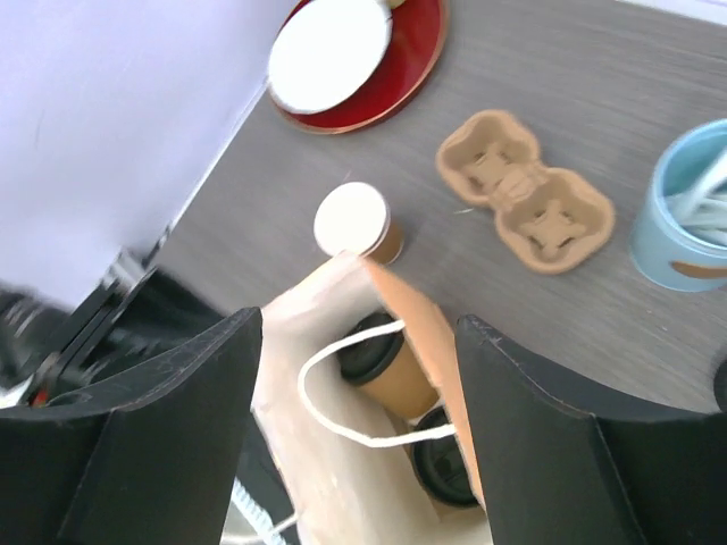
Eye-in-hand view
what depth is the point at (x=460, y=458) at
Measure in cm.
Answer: 38.9 cm
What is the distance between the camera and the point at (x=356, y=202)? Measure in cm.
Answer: 52.0 cm
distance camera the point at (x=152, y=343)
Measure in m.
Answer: 0.260 m
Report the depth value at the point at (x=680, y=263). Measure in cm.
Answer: 38.4 cm
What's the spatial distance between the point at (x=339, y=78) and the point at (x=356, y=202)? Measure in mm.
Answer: 261 mm
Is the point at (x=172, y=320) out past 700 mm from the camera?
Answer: no
